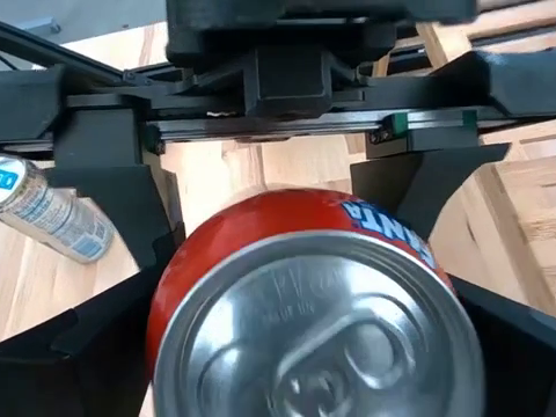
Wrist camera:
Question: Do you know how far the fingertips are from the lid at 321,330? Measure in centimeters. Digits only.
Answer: 4.7

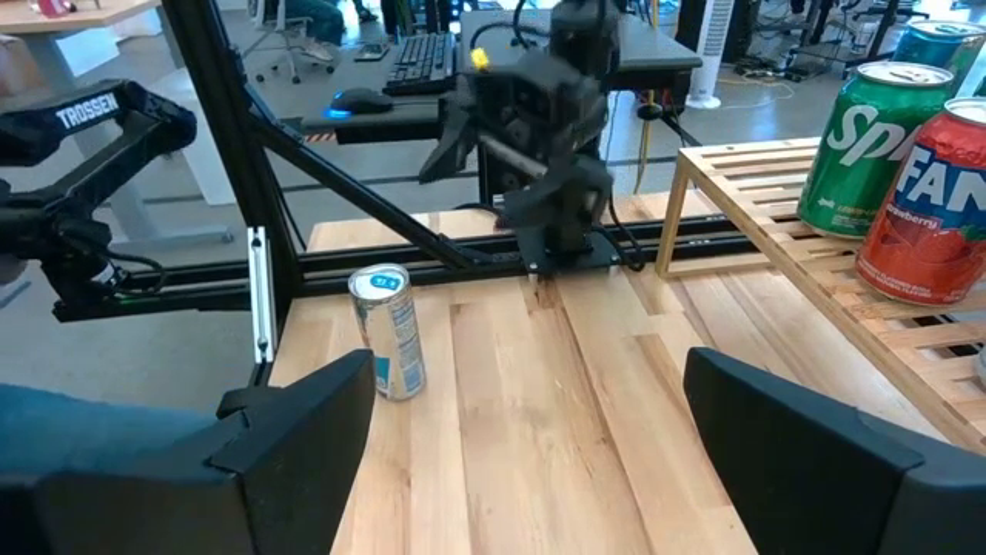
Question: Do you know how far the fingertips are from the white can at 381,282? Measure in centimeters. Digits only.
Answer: 33.6

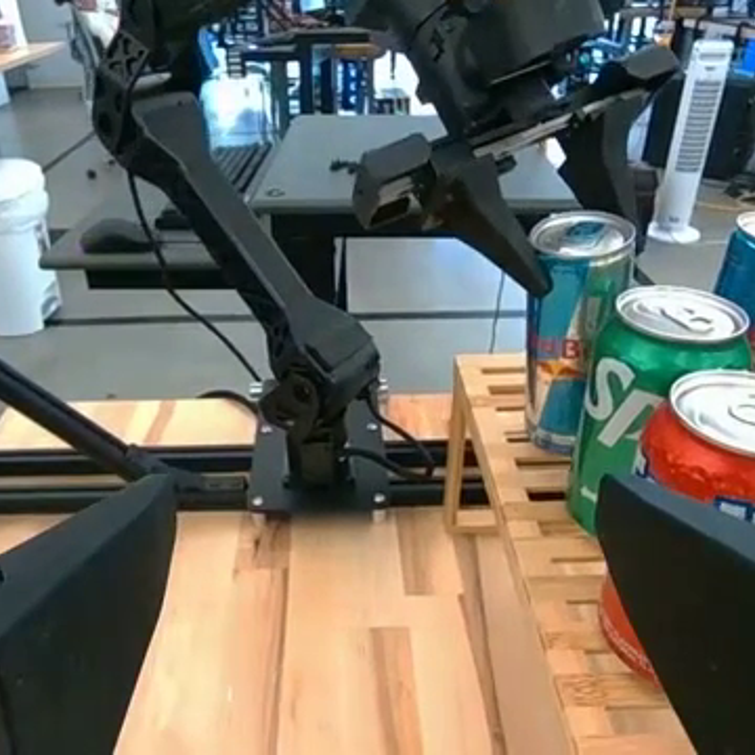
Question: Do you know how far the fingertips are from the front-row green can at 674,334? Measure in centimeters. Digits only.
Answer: 21.8

